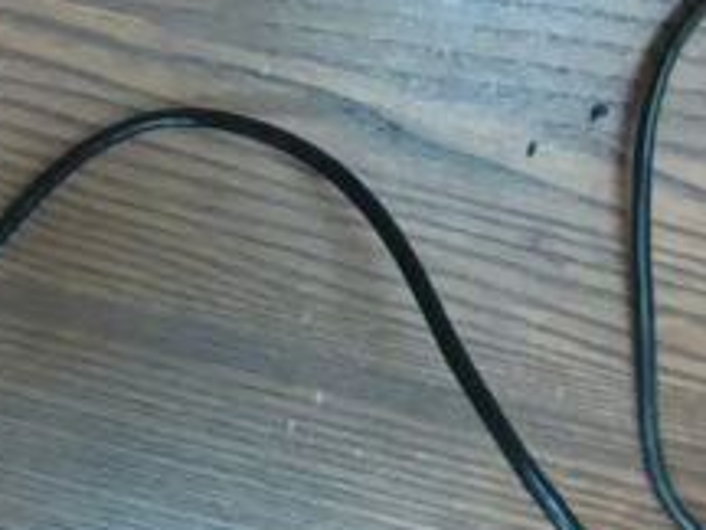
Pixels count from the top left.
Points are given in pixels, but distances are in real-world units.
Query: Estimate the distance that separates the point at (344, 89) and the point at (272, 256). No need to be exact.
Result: 2 inches
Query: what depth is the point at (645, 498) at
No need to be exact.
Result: 12 inches
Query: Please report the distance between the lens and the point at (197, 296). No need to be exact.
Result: 11 inches
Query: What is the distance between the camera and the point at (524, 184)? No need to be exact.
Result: 11 inches
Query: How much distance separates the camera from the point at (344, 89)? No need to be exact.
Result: 11 inches
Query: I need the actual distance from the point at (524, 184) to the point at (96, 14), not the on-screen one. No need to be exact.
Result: 5 inches
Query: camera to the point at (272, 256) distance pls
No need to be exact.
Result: 11 inches
